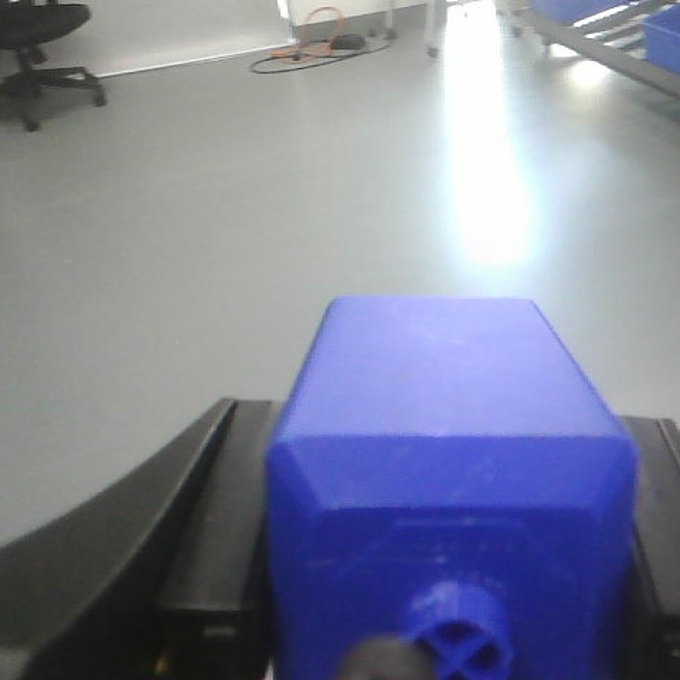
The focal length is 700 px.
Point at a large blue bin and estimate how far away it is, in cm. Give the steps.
Location: (451, 468)
Edges: (268, 488), (633, 488)
Apparent size = 633 - 268 = 365 px
Actual size ≈ 4.4 cm
Distance = focal length × actual size / apparent size = 700 × 4.4 / 365 = 8.4 cm
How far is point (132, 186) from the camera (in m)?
2.508
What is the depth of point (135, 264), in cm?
208.3
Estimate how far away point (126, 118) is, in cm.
307.0
